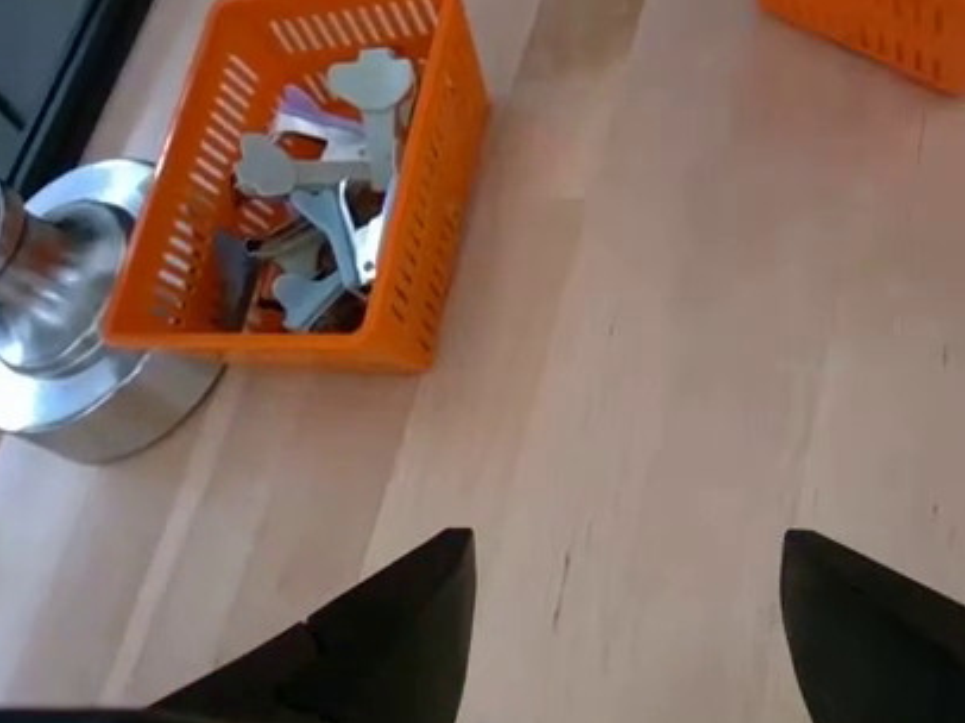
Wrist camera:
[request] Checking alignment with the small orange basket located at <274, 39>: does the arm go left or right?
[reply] For the small orange basket located at <274, 39>, it's left.
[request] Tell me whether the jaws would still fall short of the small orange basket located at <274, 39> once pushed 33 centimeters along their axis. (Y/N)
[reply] N
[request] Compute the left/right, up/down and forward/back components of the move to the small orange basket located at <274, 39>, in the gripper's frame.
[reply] The TCP reaches the small orange basket located at <274, 39> after a tool-frame translation of 12.8 centimeters left, 10.0 centimeters up and 25.8 centimeters forward.
